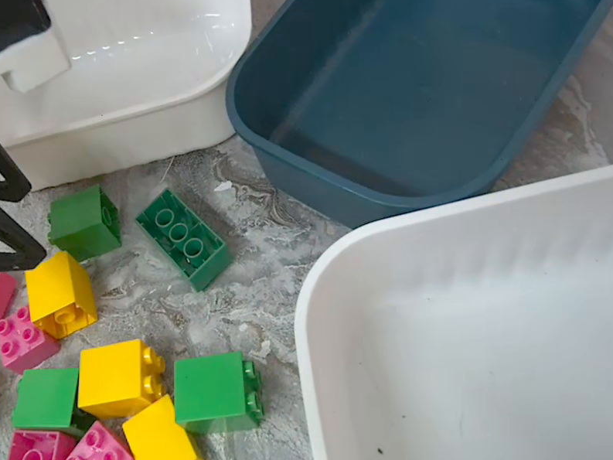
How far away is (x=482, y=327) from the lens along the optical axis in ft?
0.96

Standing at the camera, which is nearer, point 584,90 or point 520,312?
point 520,312

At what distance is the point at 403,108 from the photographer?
1.216ft

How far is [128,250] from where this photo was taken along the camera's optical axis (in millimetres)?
352

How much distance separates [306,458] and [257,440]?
1.08 inches

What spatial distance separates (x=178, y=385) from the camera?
266 millimetres

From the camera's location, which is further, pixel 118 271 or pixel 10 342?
pixel 118 271

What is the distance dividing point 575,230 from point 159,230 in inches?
9.30

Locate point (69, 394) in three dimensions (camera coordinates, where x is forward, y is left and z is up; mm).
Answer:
(271, 135, -88)

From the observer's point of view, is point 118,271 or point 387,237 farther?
point 118,271

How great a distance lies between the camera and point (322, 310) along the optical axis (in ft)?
0.83

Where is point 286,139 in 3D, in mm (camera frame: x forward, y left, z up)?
(372, 18, 59)

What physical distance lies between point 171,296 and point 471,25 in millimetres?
274

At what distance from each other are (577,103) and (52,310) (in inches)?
13.56

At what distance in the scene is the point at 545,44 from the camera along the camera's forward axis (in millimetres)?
378

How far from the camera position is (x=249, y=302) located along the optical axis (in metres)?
0.32

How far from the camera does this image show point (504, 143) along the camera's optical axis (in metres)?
0.34

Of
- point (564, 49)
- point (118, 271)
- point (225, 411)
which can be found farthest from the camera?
point (564, 49)

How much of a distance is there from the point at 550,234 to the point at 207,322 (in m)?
0.19

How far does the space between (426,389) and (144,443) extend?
0.15m

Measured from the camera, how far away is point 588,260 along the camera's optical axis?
0.984ft

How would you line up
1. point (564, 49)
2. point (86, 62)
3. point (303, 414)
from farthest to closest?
point (86, 62) > point (564, 49) > point (303, 414)

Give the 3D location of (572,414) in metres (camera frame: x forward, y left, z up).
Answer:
(0.269, -0.121, -0.082)
